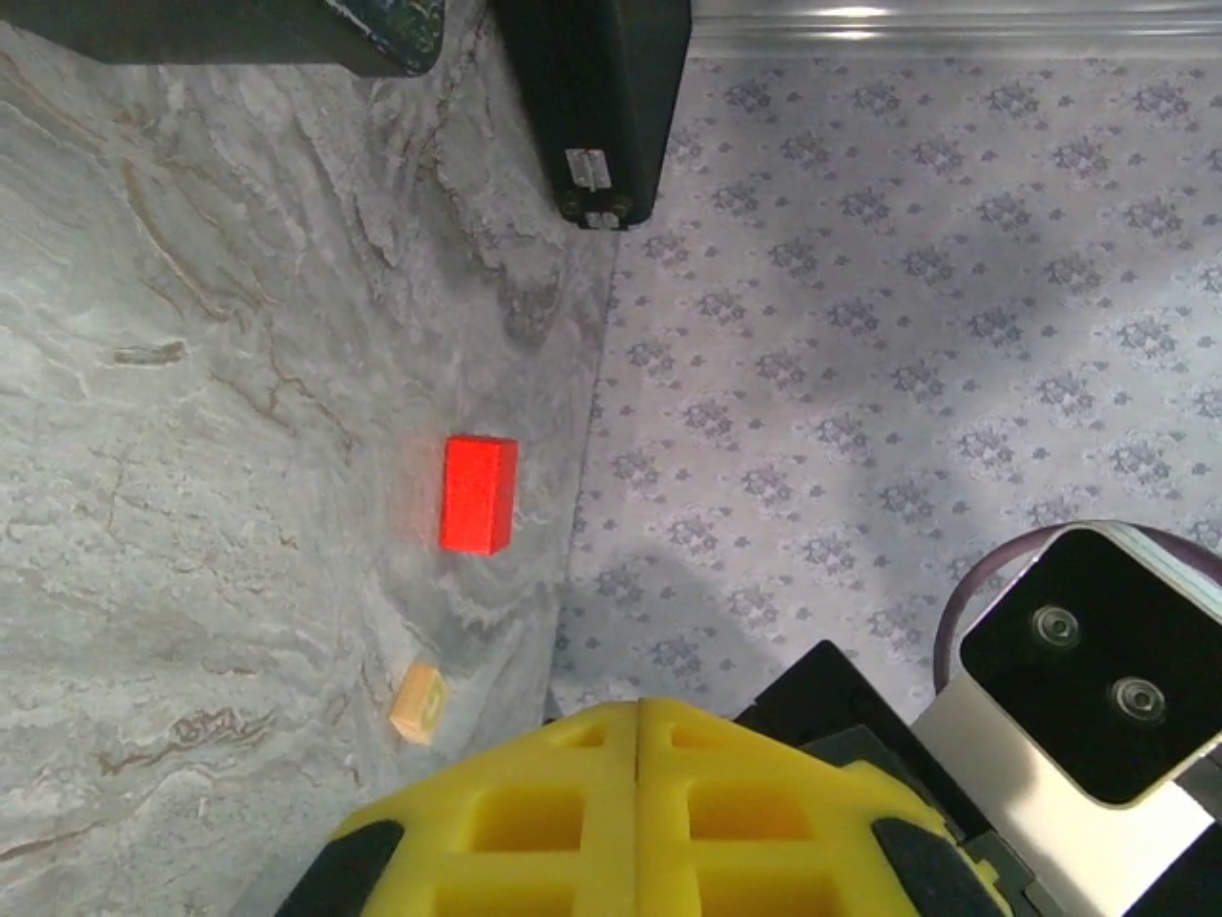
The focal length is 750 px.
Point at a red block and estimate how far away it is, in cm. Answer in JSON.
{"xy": [478, 493], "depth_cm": 39.5}
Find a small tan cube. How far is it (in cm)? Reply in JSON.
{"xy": [417, 700], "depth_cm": 37.1}
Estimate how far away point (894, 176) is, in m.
0.743
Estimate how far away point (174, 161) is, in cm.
20.6
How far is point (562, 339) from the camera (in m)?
0.570
